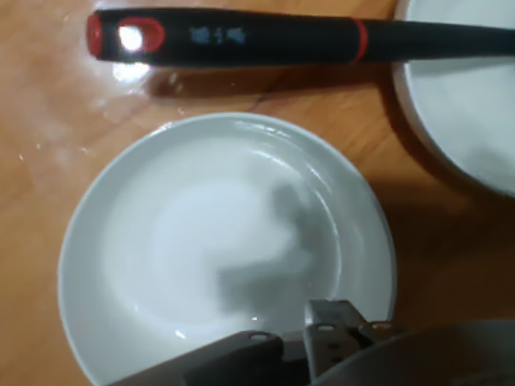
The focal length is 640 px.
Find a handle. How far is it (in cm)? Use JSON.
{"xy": [157, 35], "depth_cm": 26.1}
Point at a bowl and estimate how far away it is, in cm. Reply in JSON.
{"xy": [229, 226], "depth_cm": 41.4}
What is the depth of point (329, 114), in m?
0.423
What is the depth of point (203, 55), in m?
0.273
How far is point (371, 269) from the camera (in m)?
0.365
